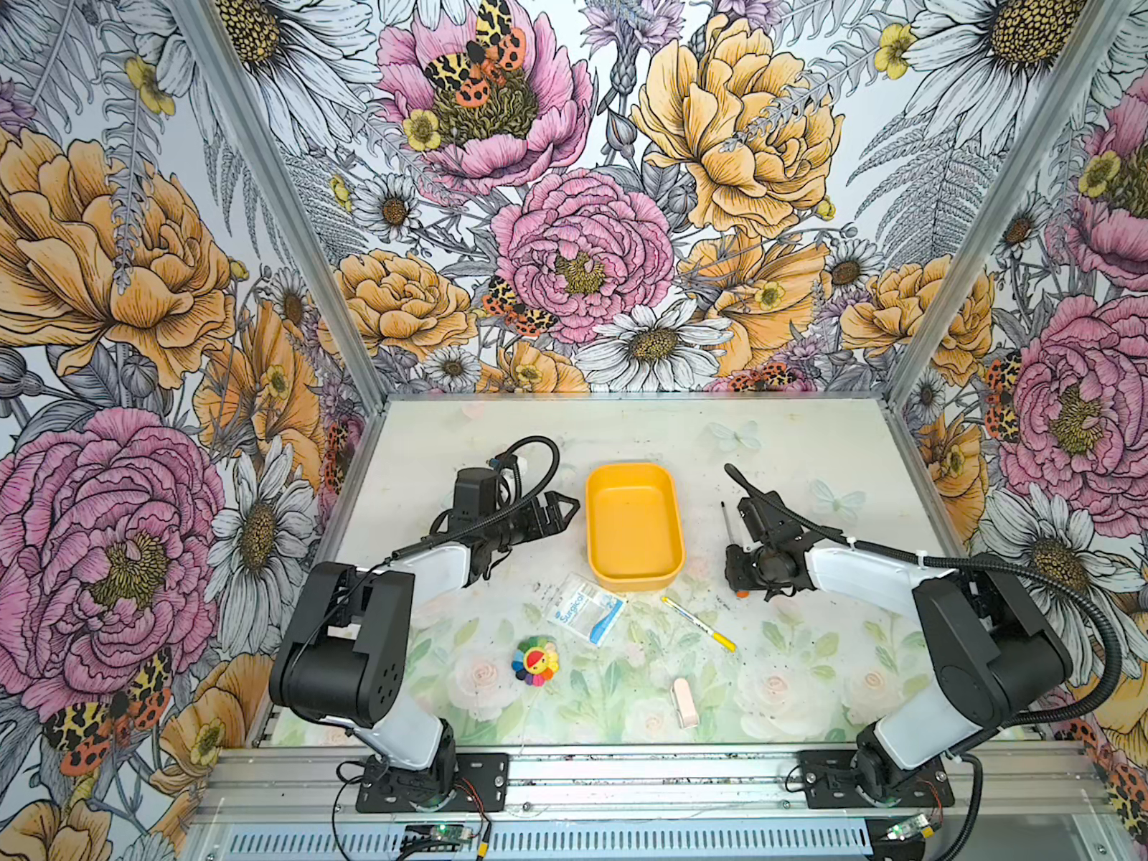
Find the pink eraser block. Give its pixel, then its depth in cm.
(688, 712), 79.1 cm
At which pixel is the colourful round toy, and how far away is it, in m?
(536, 660), 0.849 m
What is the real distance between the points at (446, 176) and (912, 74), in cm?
72.9
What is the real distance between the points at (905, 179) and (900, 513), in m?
0.596
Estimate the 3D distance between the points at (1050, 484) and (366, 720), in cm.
98.2
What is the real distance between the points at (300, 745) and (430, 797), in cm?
24.4
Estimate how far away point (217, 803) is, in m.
0.743
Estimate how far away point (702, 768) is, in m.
0.790
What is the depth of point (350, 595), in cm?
52.2
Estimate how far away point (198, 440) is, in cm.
74.1
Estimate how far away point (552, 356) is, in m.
1.198
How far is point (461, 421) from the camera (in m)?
1.206
